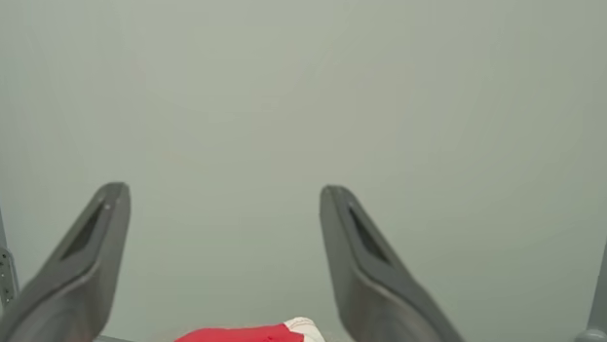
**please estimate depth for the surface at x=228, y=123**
Approximately 70.4 centimetres.

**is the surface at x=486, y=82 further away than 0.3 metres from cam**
Yep.

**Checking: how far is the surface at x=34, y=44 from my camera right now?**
Approximately 72.0 centimetres.

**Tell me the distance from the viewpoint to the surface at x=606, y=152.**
Approximately 63.5 centimetres.

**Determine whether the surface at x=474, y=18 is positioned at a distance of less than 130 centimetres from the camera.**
Yep.

